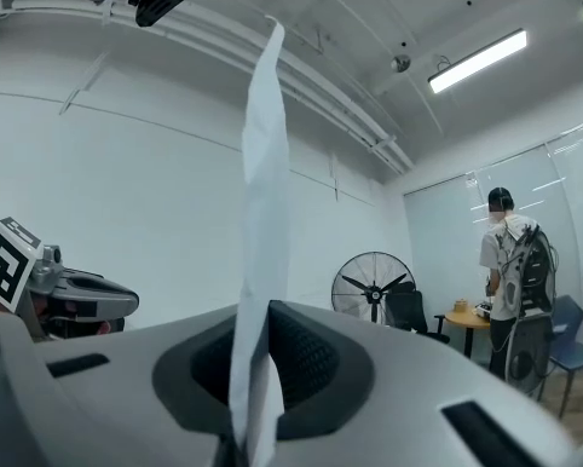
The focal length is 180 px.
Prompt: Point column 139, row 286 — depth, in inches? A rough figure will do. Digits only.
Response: 31

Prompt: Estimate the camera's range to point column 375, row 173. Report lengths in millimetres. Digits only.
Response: 2914

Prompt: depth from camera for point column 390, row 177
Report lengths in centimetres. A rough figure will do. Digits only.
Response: 290

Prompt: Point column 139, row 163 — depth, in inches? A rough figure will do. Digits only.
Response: 33

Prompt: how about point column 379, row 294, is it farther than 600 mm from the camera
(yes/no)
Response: Yes

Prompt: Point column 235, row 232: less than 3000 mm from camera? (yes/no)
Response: Yes

